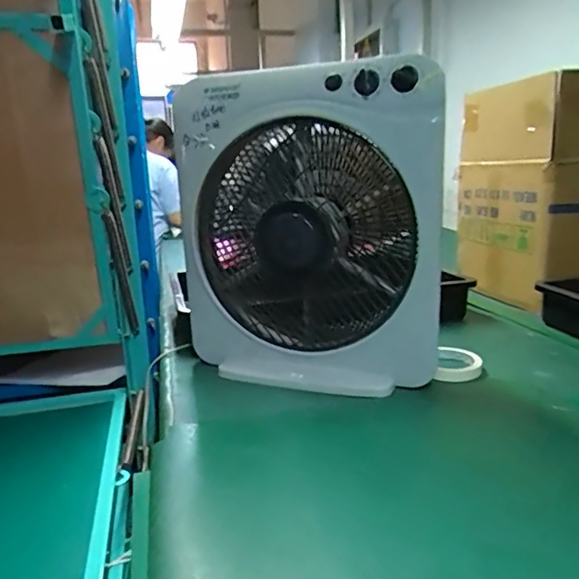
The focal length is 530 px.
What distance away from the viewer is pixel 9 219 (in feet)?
2.77

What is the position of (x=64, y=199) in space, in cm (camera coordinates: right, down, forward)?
(-36.1, -14.5, 84.6)

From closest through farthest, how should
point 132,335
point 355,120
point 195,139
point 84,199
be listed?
point 355,120
point 195,139
point 84,199
point 132,335

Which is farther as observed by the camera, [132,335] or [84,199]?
[132,335]

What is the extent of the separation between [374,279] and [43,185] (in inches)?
21.48

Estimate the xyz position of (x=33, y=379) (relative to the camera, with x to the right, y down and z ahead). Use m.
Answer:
(-0.496, 0.174, 1.024)

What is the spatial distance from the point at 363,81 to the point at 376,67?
0.02m

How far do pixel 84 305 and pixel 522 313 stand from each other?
0.81 meters

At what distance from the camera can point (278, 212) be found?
27.96 inches

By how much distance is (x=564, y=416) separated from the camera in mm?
640

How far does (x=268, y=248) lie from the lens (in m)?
0.73

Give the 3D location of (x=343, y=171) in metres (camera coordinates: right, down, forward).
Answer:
(0.070, -0.154, 0.683)

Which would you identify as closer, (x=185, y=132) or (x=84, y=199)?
(x=185, y=132)

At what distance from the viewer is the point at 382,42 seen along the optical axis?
2.00 m

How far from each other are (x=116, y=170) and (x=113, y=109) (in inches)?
3.92

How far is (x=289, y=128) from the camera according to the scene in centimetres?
67.5

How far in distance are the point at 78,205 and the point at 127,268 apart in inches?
5.53

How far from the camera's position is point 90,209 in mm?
854

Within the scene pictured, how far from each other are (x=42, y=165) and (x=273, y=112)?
397mm

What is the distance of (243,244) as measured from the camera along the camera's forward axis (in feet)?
2.46

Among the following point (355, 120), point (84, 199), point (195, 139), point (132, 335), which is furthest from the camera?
point (132, 335)

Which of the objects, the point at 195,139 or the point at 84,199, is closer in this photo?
the point at 195,139

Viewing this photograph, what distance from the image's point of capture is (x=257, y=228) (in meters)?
0.73
